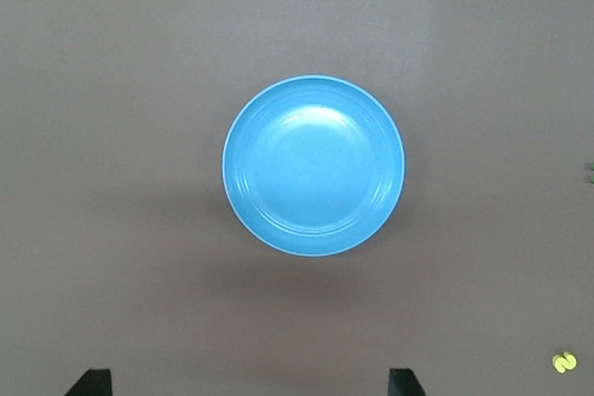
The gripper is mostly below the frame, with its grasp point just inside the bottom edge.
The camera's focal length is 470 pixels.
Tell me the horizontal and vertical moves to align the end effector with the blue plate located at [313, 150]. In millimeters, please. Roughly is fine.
46 millimeters to the right, then 87 millimeters up.

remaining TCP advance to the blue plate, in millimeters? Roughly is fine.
367 millimeters.

